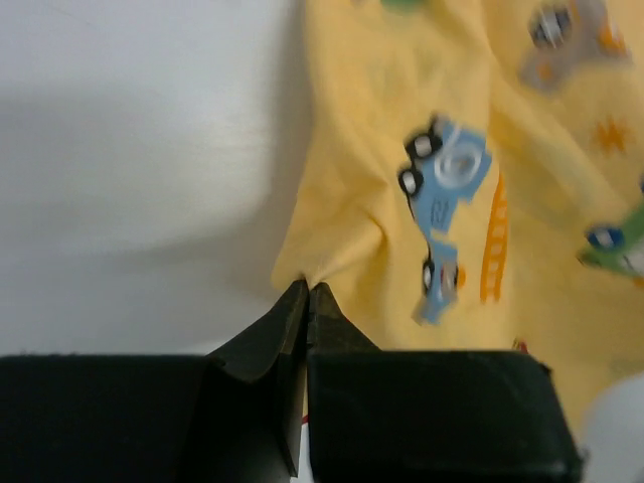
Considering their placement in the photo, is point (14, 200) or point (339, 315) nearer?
point (339, 315)

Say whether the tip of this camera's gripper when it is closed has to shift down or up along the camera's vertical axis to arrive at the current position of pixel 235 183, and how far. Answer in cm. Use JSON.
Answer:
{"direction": "up", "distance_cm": 4.9}

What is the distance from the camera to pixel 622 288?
9.59 inches

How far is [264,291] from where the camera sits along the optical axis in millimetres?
221

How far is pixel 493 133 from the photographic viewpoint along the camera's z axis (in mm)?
229

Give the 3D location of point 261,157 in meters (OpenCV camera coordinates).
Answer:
(-0.033, -0.046, 0.202)

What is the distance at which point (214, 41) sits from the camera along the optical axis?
0.599 feet

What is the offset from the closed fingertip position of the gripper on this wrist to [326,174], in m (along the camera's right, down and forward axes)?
(0.007, -0.051, 0.039)

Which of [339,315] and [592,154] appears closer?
[339,315]

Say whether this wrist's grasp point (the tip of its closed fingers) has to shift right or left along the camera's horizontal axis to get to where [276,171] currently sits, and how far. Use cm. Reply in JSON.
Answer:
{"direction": "left", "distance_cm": 2.0}

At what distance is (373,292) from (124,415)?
0.166m

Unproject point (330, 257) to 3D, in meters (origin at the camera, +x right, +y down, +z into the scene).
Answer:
(0.002, 0.004, 0.168)

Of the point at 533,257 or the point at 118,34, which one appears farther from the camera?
the point at 533,257

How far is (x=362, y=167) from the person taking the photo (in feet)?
0.606

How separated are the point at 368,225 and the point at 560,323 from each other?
163 millimetres

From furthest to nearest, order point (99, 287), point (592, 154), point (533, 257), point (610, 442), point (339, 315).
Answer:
point (610, 442), point (533, 257), point (592, 154), point (99, 287), point (339, 315)

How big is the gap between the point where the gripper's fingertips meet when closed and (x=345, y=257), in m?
0.028

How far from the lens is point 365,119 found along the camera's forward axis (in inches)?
7.70

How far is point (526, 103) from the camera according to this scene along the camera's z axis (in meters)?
0.225

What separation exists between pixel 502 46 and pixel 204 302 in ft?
0.716

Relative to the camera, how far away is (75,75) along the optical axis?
169 millimetres

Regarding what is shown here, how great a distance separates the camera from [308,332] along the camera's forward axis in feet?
0.313

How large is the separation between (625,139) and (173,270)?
0.259 meters

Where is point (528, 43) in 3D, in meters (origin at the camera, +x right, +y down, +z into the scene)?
(0.114, -0.114, 0.217)

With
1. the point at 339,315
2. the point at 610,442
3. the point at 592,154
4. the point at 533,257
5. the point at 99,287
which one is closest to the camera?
the point at 339,315

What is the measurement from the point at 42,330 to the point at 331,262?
0.147 metres

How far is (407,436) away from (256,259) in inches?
7.48
